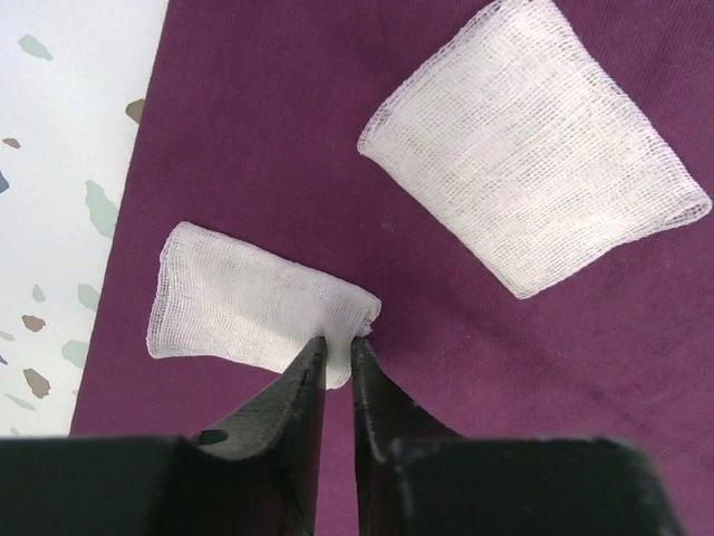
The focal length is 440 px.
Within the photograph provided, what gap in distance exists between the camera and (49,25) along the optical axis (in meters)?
0.109

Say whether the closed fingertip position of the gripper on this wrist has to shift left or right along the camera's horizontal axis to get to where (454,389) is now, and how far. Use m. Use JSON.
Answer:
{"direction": "right", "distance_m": 0.040}

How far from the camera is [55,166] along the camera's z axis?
0.434 feet

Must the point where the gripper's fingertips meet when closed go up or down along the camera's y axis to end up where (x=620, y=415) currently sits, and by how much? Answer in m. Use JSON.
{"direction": "down", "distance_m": 0.024}

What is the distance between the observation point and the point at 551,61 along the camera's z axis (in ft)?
0.299

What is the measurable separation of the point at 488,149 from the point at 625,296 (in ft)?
0.194

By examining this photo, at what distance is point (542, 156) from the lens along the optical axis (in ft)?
0.334

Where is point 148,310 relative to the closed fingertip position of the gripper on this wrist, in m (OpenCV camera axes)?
(-0.070, -0.010, 0.009)

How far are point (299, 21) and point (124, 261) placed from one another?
98 millimetres

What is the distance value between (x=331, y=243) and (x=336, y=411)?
75 mm

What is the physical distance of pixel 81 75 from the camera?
11.5 cm

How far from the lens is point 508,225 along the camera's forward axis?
0.112 m

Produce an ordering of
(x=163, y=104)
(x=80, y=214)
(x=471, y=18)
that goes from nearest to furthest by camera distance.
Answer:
(x=471, y=18)
(x=163, y=104)
(x=80, y=214)

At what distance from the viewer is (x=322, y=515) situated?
21.4 cm

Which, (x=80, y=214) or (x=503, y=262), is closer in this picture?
(x=503, y=262)

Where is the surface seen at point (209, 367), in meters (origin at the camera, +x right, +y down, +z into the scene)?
(-0.060, 0.037, 0.168)

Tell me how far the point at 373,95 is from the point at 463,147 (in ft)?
0.082

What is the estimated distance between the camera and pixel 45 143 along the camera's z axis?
12.8 centimetres

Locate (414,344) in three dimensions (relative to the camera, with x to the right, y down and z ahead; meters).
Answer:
(0.016, 0.024, 0.143)

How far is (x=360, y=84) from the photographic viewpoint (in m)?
0.103

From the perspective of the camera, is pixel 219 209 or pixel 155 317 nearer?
pixel 219 209

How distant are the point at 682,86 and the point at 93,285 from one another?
184 millimetres

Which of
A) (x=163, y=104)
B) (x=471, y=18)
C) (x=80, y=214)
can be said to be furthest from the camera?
(x=80, y=214)

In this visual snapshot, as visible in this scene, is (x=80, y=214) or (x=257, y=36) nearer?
(x=257, y=36)

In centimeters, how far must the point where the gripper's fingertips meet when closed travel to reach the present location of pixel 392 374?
2.2

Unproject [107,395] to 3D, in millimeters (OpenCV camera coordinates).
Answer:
(-114, 55, 191)
